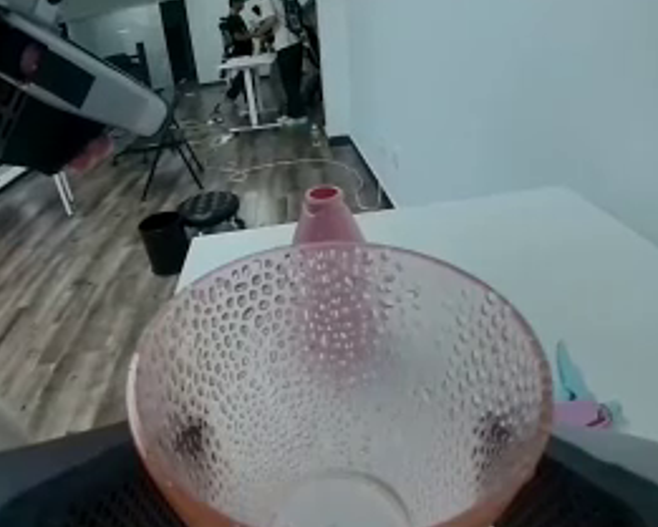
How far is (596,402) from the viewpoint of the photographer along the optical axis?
24.3 centimetres

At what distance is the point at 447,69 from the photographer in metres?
1.08

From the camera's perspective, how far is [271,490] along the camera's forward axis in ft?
0.36

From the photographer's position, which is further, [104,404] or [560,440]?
[104,404]

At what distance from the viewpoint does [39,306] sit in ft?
5.63

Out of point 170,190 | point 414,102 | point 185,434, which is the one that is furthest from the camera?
point 170,190

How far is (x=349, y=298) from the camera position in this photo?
0.10 metres

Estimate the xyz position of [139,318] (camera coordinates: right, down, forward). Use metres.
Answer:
(-0.829, 0.251, 1.597)

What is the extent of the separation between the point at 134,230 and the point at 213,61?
3.28m

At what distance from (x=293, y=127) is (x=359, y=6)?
1915mm

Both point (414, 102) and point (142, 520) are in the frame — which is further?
point (414, 102)

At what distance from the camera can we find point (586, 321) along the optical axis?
0.32 meters

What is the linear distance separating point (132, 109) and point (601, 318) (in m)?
0.42

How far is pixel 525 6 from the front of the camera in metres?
0.63

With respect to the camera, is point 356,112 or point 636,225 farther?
point 356,112

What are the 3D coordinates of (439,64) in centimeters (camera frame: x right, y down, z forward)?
(36.3, -65.2, 112.8)

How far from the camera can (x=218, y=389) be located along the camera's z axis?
0.308 feet

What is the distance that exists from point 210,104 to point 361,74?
8.760ft

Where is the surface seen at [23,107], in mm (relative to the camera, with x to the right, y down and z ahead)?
(-179, -87, 179)

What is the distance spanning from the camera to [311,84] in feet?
12.42

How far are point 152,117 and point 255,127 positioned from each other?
405.3 cm

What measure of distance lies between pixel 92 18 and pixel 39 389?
16.506ft

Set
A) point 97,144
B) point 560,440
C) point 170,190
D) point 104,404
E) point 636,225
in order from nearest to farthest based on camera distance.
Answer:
point 560,440 → point 97,144 → point 636,225 → point 104,404 → point 170,190
